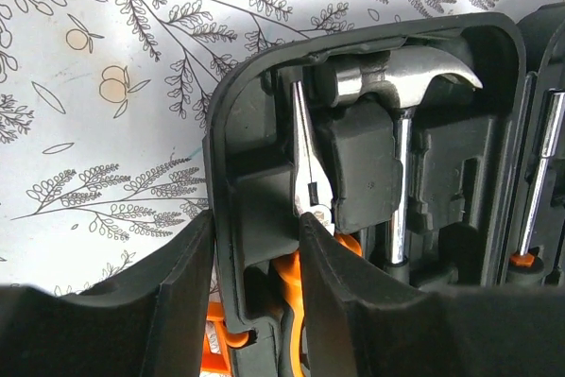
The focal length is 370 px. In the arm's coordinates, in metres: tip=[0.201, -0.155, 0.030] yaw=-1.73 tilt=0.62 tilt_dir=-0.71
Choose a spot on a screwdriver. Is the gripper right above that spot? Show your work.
Screwdriver: at (525, 266)
Where the gripper would land: (255, 217)
Error right in the picture ≈ 0.165 m
Error up in the picture ≈ -0.059 m
Picture right, in the arm's axes = (cos(yaw), sin(yaw)) = (cos(-1.73), sin(-1.73)) = (-0.159, -0.987)
Picture up, in the arm's axes = (-sin(yaw), cos(yaw)) = (0.987, -0.159)
Move = error right × picture right + error up × picture up = 0.165 × (-0.159, -0.987) + (-0.059) × (0.987, -0.159) = (-0.084, -0.153) m
Goal = tip + move = (0.201, -0.155) + (-0.084, -0.153) = (0.117, -0.308) m
Distance to move = √((-0.084)² + (-0.153)²) = 0.175 m
Lined up (within 0.02 m)? 0.175 ≥ 0.02, so no
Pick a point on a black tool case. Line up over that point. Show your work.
Black tool case: at (475, 143)
Where the gripper would land: (255, 217)
Error right in the picture ≈ 0.106 m
Error up in the picture ≈ 0.023 m
Picture right, in the arm's axes = (cos(yaw), sin(yaw)) = (cos(-1.73), sin(-1.73)) = (-0.159, -0.987)
Picture up, in the arm's axes = (-sin(yaw), cos(yaw)) = (0.987, -0.159)
Move = error right × picture right + error up × picture up = 0.106 × (-0.159, -0.987) + 0.023 × (0.987, -0.159) = (0.006, -0.108) m
Goal = tip + move = (0.201, -0.155) + (0.006, -0.108) = (0.207, -0.263) m
Distance to move = √(0.006² + (-0.108)²) = 0.108 m
Lined up to begin with (within 0.02 m)? 0.108 ≥ 0.02, so no
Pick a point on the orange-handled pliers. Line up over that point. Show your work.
Orange-handled pliers: at (312, 188)
Where the gripper would land: (255, 217)
Error right in the picture ≈ 0.022 m
Error up in the picture ≈ 0.012 m
Picture right, in the arm's axes = (cos(yaw), sin(yaw)) = (cos(-1.73), sin(-1.73)) = (-0.159, -0.987)
Picture up, in the arm's axes = (-sin(yaw), cos(yaw)) = (0.987, -0.159)
Move = error right × picture right + error up × picture up = 0.022 × (-0.159, -0.987) + 0.012 × (0.987, -0.159) = (0.008, -0.024) m
Goal = tip + move = (0.201, -0.155) + (0.008, -0.024) = (0.209, -0.179) m
Distance to move = √(0.008² + (-0.024)²) = 0.025 m
Lined up to begin with (within 0.02 m)? 0.025 ≥ 0.02, so no
